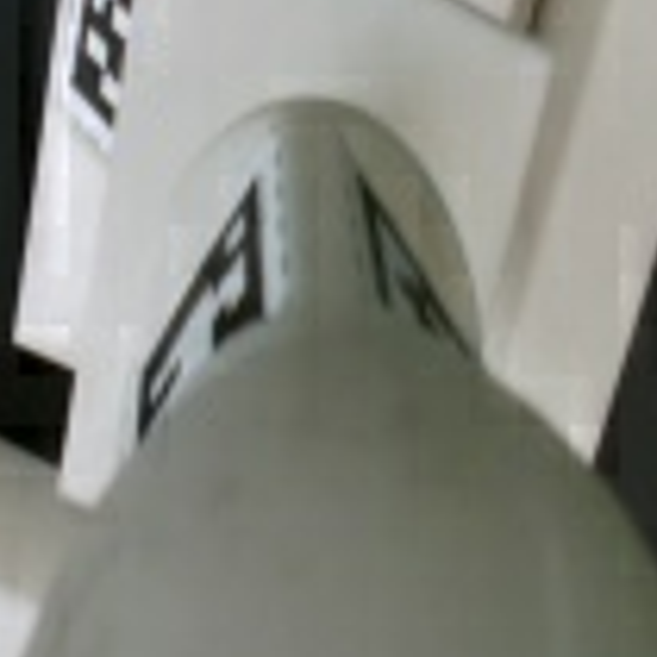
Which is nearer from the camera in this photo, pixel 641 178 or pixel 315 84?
pixel 315 84

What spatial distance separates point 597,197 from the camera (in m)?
0.175

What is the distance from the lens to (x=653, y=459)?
224mm

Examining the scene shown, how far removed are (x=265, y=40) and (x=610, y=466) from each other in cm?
11.6

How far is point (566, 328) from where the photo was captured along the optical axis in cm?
18.1

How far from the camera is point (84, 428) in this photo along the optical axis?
0.149 metres

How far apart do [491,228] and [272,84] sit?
0.114 feet

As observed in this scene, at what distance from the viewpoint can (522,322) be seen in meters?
0.180

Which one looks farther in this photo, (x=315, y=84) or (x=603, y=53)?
(x=603, y=53)

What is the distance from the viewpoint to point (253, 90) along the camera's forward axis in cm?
14.2

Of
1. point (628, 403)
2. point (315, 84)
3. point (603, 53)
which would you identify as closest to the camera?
point (315, 84)

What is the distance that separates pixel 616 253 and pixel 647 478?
5.7 cm

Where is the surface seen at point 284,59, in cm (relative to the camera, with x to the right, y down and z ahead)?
(-0.6, -2.2, 14.1)

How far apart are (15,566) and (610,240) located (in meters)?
0.112

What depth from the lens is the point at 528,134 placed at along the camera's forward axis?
0.479 ft

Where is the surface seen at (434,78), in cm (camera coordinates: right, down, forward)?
(1.5, -2.0, 14.3)

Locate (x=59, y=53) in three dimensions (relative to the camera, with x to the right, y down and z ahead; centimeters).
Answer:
(-5.0, -2.9, 18.1)

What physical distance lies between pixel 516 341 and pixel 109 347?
75 millimetres

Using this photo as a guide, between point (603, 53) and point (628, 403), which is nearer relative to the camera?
point (603, 53)

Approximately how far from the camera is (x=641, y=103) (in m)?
0.172

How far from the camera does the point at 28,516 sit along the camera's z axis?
19.0 centimetres

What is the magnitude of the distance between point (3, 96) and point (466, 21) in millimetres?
97

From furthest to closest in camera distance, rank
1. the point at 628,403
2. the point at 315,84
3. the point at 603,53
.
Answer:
the point at 628,403
the point at 603,53
the point at 315,84
